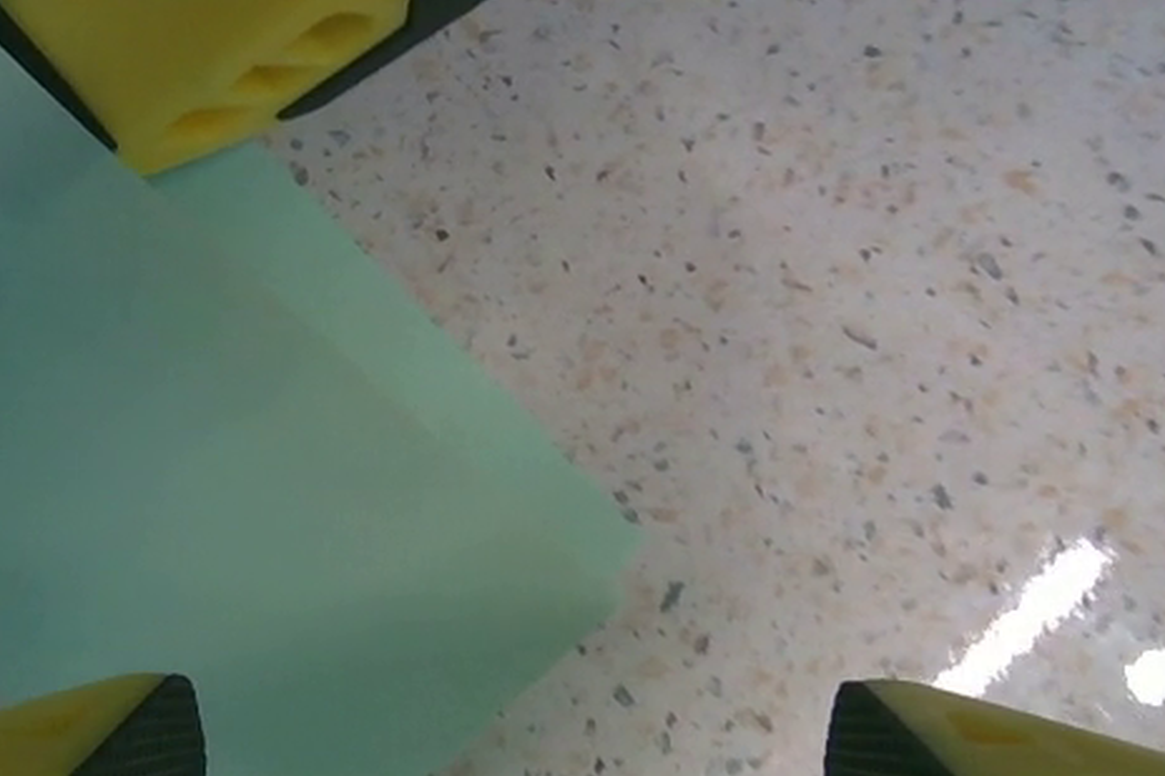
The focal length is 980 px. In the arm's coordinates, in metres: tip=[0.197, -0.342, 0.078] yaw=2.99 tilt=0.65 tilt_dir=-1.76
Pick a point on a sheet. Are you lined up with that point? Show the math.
Sheet: at (149, 445)
Spot straight below the gripper: (504, 653)
Gap right in the image ≈ -0.060 m
Gap up in the image ≈ 0.034 m
Image right, in the arm's axes = (cos(yaw), sin(yaw)) = (cos(2.99), sin(2.99)) = (-0.989, 0.151)
Image up, in the arm's axes = (-sin(yaw), cos(yaw)) = (-0.151, -0.989)
Move = gap right * image right + gap up * image up = -0.060 * (-0.989, 0.151) + 0.034 * (-0.151, -0.989) = (0.054, -0.043) m
Goal = tip + move = (0.197, -0.342) + (0.054, -0.043) = (0.251, -0.385) m
Distance to move = sqrt(0.054^2 + (-0.043)^2) = 0.069 m
Lined up (within 0.02 m)? 0.069 >= 0.02, so no
